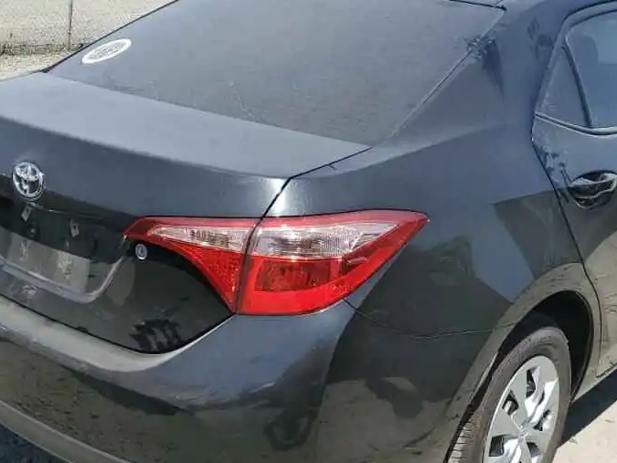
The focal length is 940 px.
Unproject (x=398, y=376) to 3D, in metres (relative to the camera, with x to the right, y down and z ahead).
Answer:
(0.23, 0.36, 2.33)

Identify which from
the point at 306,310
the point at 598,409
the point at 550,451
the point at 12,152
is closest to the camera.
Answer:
the point at 306,310

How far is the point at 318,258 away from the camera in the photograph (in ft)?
7.23

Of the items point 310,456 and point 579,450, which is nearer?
point 310,456

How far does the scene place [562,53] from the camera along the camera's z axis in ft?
10.1

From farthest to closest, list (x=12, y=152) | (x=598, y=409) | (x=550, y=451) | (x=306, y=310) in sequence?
1. (x=598, y=409)
2. (x=550, y=451)
3. (x=12, y=152)
4. (x=306, y=310)

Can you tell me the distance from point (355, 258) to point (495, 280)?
501 mm

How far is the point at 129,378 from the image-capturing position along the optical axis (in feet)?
7.59

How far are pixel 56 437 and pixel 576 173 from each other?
1.72m

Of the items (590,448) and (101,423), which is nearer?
(101,423)

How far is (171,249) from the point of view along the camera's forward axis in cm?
226

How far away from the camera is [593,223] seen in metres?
2.99

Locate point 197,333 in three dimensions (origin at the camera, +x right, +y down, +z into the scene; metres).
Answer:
(-0.26, 0.25, 2.26)

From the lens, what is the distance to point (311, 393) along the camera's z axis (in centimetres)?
221

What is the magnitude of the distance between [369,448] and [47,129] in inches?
47.5

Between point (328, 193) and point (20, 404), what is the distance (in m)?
1.06

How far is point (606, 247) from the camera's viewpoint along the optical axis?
308 cm

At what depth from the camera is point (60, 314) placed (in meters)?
2.49

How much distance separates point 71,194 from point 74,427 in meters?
0.60

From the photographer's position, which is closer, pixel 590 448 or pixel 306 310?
pixel 306 310

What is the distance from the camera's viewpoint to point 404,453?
241 centimetres

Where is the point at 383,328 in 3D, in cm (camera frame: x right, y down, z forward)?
(18, 24, 228)

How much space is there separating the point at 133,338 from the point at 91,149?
0.50 meters
